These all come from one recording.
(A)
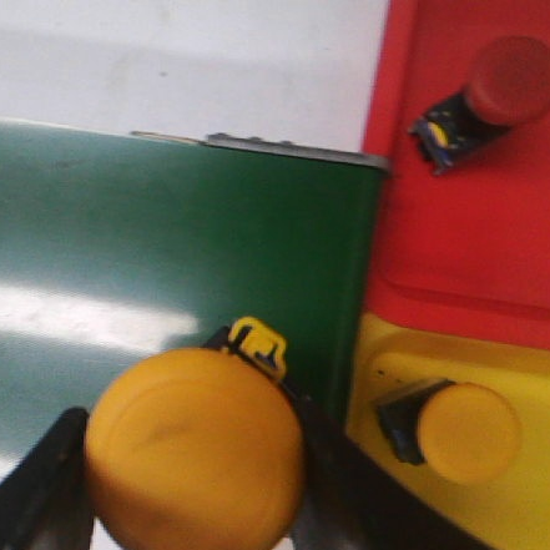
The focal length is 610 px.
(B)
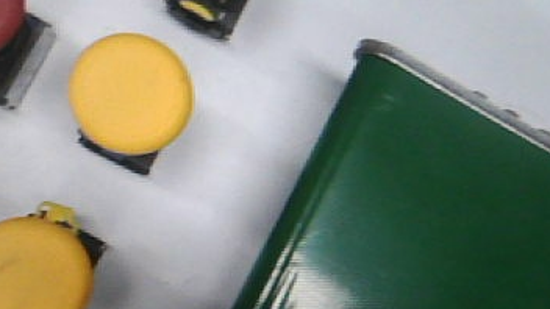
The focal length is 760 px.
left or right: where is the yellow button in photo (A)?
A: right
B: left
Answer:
A: right
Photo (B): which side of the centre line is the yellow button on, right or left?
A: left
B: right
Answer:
A: left
